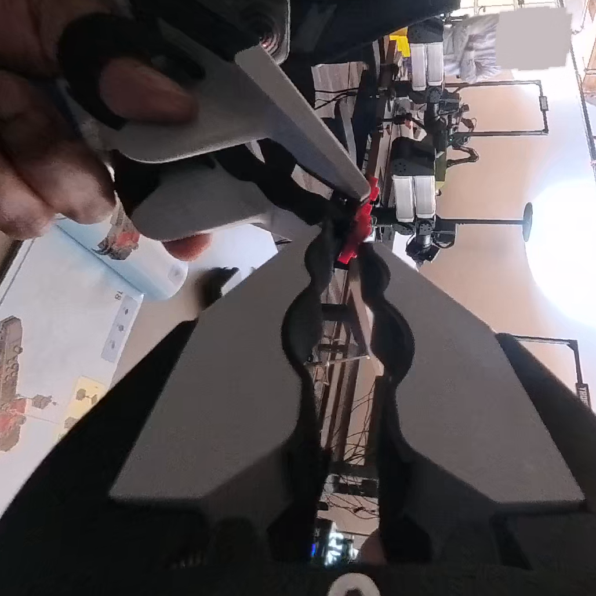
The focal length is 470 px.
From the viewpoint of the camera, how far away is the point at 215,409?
0.080 meters

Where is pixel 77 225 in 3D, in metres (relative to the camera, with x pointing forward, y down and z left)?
(0.339, -0.051, 0.147)

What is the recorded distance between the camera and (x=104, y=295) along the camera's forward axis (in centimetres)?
39.6

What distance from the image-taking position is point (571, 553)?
2.22 inches

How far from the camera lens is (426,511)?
0.234 ft

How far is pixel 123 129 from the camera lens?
0.492 ft

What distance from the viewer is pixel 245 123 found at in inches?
6.01

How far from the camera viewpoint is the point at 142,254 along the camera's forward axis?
38.6cm

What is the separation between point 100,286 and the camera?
1.276ft

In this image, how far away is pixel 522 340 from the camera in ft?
12.651
